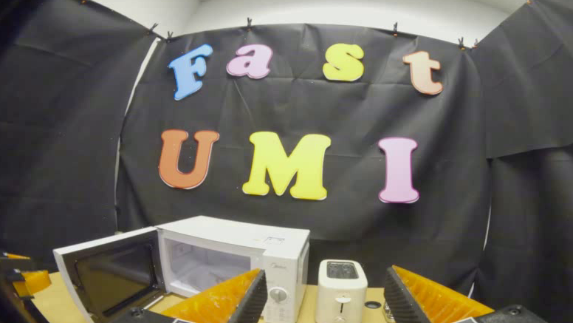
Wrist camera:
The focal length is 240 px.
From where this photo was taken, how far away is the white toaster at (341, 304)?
472 mm.
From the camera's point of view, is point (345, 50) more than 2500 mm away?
No.
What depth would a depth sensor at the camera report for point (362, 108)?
979 mm.
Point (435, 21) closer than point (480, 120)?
No.
